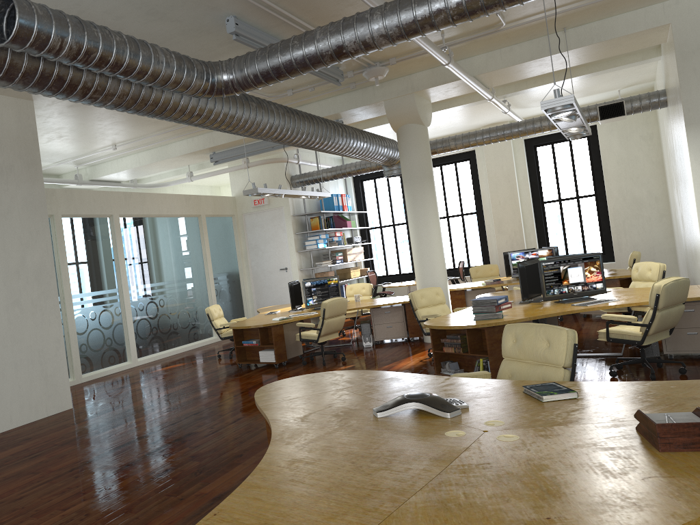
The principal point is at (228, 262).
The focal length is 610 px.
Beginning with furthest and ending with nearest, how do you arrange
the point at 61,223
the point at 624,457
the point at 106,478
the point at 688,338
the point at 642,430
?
the point at 61,223
the point at 688,338
the point at 106,478
the point at 642,430
the point at 624,457

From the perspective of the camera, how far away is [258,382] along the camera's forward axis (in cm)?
877

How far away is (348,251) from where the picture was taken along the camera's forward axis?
1605 cm

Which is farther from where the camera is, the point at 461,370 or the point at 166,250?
the point at 166,250

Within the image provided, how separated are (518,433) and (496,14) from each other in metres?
6.23

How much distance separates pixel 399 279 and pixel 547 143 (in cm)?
516

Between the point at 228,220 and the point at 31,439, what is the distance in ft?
30.3

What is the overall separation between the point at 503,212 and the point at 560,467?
14.3 metres

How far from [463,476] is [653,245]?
1444 centimetres

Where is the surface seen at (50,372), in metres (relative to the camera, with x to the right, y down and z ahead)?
(-2.48, 1.53, 8.42)

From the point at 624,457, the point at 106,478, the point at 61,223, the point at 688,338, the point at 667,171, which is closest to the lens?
the point at 624,457

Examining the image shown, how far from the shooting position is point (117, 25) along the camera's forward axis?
256 inches

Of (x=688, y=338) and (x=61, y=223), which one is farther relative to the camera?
(x=61, y=223)

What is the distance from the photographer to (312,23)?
7163mm

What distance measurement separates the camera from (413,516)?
217cm

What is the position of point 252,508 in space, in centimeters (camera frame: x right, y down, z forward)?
(9, 98, 242)

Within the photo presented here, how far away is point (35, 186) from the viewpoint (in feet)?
28.1

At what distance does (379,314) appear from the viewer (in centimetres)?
1076

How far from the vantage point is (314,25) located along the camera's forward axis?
724cm

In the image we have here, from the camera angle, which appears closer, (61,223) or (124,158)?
(61,223)

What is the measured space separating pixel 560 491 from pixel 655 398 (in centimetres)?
140

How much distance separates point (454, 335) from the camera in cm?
706

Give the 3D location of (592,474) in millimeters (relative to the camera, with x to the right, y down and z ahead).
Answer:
(1392, 813, 2321)
